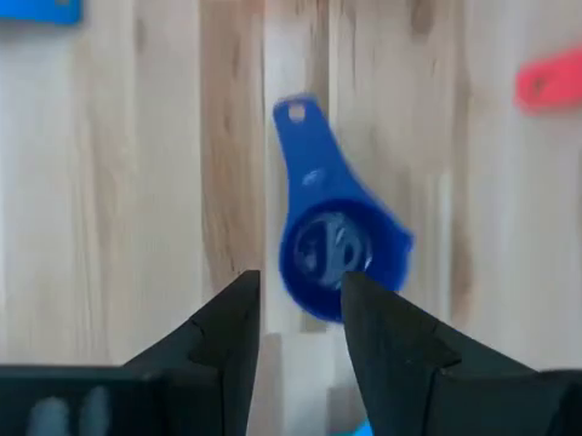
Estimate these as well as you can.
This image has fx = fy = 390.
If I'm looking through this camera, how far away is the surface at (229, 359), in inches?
approx. 2.4 in
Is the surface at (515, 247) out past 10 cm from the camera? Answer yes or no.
yes
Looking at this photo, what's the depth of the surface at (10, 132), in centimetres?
approx. 25.3 cm
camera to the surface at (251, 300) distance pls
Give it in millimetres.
approx. 84 mm
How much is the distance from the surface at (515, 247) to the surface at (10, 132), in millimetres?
approx. 362 mm
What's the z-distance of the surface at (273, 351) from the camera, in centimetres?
approx. 27.7 cm
